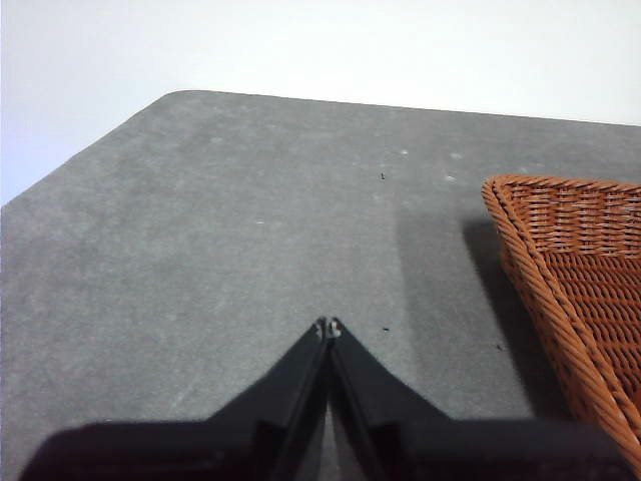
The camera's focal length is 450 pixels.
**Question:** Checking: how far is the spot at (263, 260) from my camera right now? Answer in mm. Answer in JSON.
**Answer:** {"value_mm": 360}

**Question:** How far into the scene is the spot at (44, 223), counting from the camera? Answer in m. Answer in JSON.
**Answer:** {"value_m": 0.383}

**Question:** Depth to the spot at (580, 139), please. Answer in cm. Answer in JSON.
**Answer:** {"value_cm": 65.0}

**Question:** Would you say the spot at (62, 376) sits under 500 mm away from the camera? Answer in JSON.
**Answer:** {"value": true}

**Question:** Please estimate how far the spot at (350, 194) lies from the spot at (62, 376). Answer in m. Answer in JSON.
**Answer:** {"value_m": 0.296}

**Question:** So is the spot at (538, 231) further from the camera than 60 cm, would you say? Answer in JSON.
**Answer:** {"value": false}

